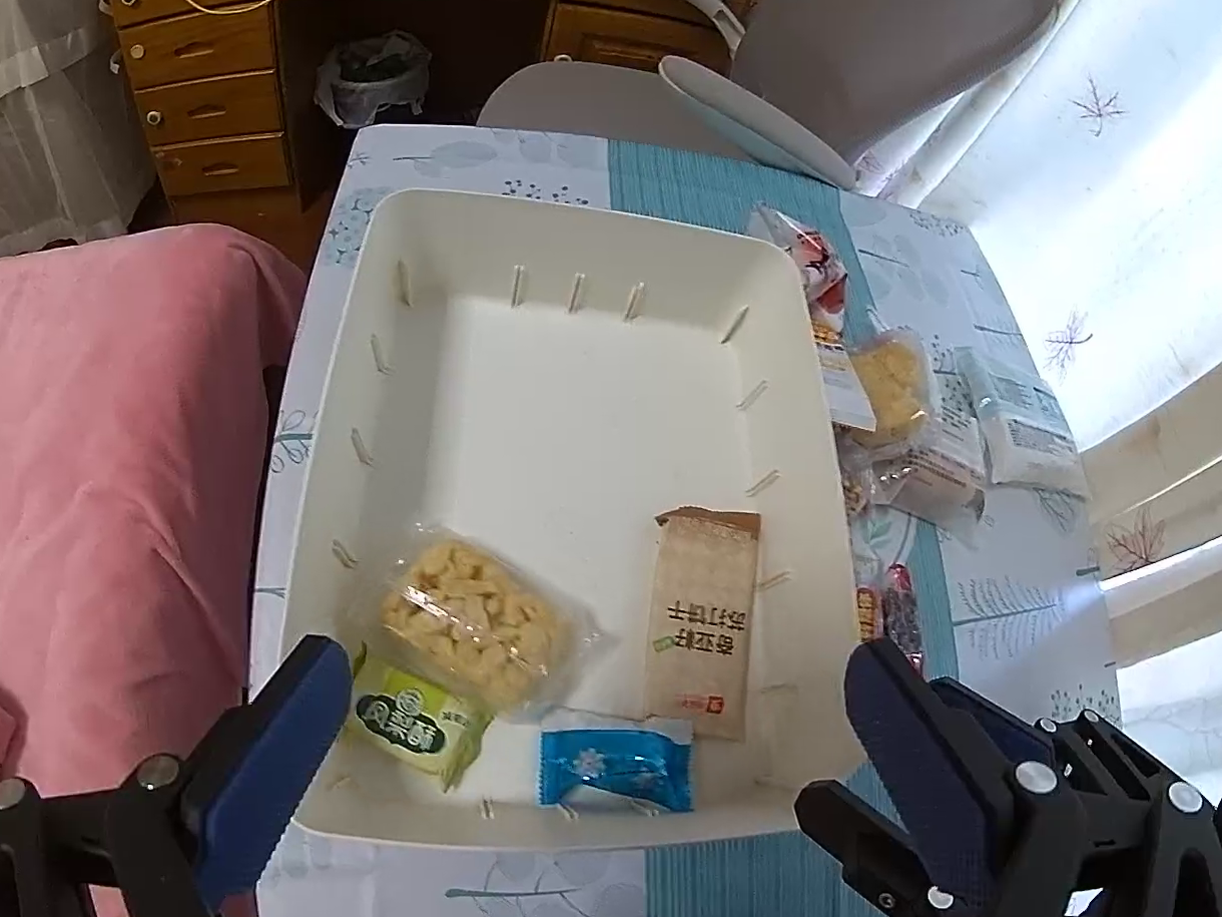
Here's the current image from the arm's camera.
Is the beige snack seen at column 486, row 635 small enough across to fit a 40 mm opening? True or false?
false

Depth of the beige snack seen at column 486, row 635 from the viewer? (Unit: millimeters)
The camera is 284 mm from the beige snack seen at column 486, row 635.

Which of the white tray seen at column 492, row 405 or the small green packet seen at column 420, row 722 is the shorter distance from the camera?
It's the small green packet.

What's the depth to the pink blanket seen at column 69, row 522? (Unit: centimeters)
The depth is 38.7 cm.

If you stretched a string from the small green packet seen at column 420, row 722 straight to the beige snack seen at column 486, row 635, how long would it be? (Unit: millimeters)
The distance is about 54 mm.

